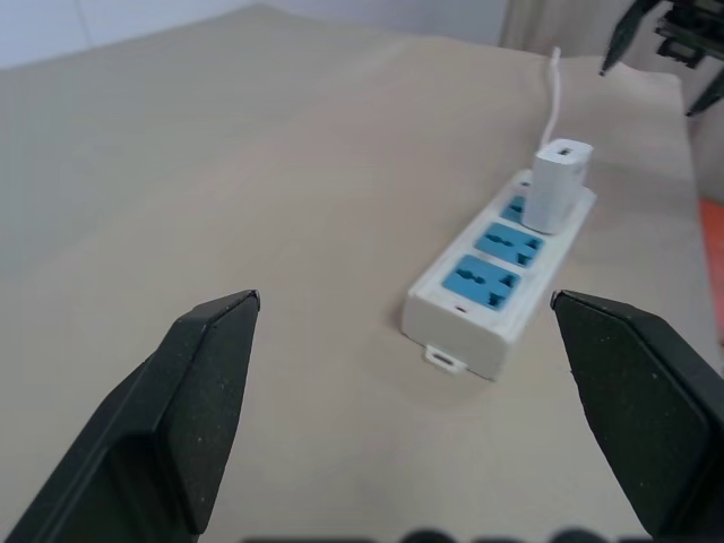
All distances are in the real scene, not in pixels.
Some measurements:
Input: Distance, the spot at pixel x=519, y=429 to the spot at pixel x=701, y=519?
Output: approximately 16 centimetres
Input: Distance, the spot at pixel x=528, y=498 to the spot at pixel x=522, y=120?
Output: approximately 42 centimetres
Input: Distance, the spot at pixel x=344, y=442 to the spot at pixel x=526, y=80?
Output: approximately 57 centimetres
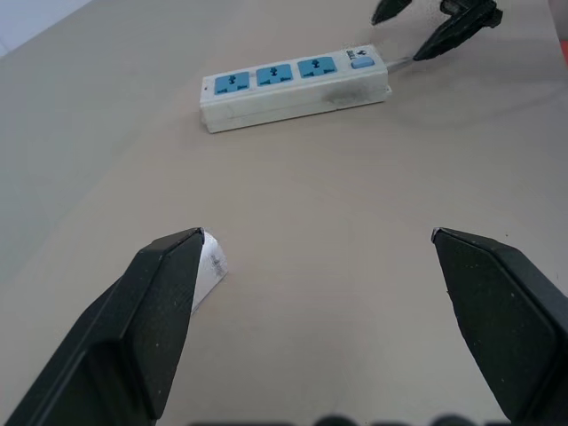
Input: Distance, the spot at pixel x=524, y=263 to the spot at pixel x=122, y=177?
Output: approximately 34 centimetres
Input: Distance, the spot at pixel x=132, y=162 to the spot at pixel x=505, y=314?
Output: approximately 35 centimetres
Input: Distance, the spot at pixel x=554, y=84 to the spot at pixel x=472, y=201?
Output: approximately 18 centimetres
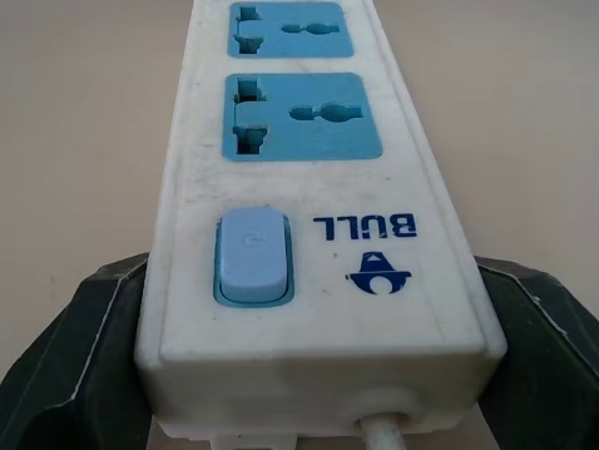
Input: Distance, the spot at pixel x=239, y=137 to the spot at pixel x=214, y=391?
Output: approximately 5 centimetres
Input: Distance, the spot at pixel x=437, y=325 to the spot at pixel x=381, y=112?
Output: approximately 5 centimetres
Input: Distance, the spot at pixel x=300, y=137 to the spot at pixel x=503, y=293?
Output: approximately 5 centimetres
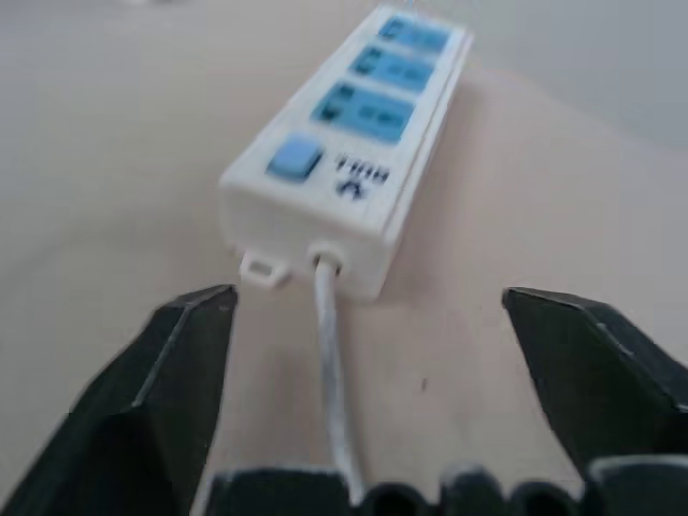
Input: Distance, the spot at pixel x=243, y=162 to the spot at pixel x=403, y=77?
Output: approximately 9 centimetres
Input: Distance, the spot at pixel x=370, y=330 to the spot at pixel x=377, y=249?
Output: approximately 3 centimetres
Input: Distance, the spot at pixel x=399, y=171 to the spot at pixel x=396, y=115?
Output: approximately 3 centimetres
